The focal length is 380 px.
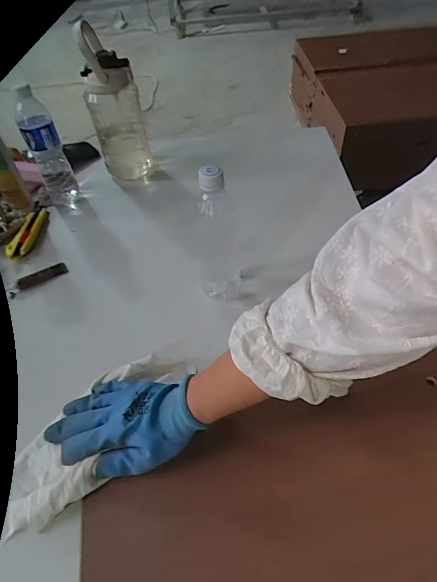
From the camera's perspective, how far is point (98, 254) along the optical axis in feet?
2.315

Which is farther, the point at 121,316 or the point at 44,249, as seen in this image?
the point at 44,249

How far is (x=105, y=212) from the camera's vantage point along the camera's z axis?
0.790 m

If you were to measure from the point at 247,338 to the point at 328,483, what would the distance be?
193 mm

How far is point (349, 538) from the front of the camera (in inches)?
14.84

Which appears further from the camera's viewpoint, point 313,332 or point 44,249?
point 44,249

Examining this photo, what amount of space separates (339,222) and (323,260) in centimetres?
48.4

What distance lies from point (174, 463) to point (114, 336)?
0.262 m

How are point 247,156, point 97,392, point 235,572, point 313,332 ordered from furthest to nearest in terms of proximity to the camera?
point 247,156
point 97,392
point 235,572
point 313,332

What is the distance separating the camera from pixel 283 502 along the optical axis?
402mm

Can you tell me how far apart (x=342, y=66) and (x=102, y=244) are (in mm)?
2206

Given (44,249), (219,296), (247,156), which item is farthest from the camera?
(247,156)

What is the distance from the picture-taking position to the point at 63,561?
2.165 ft

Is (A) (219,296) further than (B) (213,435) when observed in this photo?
Yes

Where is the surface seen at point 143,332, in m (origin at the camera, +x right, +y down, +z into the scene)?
(-0.127, 0.070, 0.637)

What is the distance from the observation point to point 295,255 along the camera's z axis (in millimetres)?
682

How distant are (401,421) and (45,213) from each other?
2.424ft

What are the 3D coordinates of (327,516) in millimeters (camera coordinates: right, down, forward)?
(112, 232, 391)

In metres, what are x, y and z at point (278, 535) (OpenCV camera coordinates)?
(0.061, 0.248, 0.386)

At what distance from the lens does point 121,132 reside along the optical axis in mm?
830

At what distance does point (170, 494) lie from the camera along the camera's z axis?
0.414m

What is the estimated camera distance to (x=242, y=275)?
63.9cm

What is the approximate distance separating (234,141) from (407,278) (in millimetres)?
714
